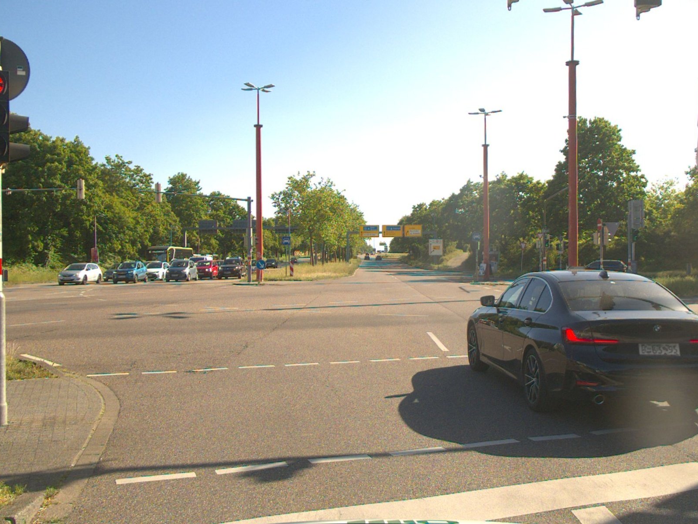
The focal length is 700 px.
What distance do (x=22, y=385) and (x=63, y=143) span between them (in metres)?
62.6

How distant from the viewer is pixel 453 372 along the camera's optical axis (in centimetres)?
1001

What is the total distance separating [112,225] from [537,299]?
72799 mm

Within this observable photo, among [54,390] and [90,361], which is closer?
[54,390]

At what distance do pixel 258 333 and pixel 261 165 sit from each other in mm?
34278

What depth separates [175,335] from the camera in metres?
14.5

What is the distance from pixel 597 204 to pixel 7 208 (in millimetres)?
53415

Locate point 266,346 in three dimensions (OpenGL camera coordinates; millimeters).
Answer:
(-1485, -1455, -12701)

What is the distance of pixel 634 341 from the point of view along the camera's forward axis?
627 centimetres

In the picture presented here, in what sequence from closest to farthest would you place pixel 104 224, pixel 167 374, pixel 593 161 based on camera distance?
1. pixel 167 374
2. pixel 593 161
3. pixel 104 224

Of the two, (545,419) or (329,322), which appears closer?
(545,419)

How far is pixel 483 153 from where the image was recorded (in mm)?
54784

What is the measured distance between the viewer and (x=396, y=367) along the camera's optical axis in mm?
10544

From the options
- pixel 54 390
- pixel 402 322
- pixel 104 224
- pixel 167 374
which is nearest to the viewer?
pixel 54 390

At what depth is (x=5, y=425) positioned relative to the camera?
6.67m

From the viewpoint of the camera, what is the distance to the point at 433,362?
1094cm

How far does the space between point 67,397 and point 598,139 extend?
64795 millimetres

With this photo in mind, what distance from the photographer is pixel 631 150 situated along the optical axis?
221ft

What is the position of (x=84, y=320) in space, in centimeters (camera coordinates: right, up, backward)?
(-667, -141, -1796)

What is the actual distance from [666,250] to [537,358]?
6530 centimetres

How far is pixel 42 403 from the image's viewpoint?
7810 mm

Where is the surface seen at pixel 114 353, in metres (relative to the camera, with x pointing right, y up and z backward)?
(-3.94, -1.46, -11.97)

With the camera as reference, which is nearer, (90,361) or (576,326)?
(576,326)
